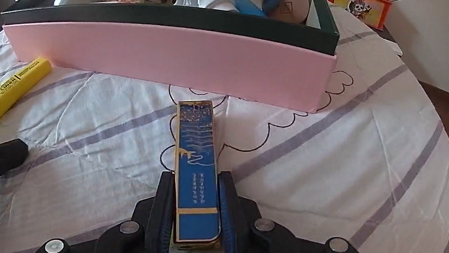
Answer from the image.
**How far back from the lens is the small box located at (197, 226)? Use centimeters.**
9.1 cm

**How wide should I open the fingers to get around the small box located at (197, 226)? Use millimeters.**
18 mm

